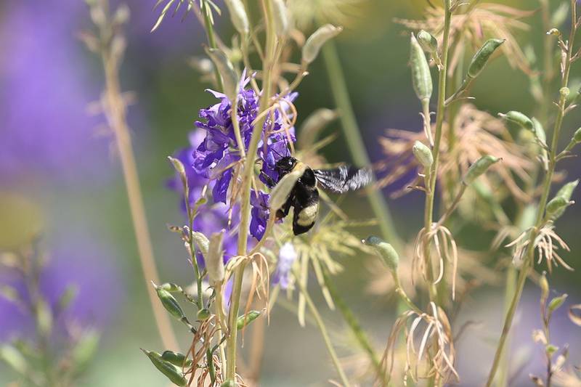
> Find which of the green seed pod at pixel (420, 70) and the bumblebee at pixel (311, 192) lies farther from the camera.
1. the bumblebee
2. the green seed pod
1
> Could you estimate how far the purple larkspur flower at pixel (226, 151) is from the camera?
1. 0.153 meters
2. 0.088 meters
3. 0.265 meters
3
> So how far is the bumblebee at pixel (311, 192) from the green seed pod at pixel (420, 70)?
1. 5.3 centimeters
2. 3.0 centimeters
1
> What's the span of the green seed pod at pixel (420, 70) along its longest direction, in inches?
0.6 inches
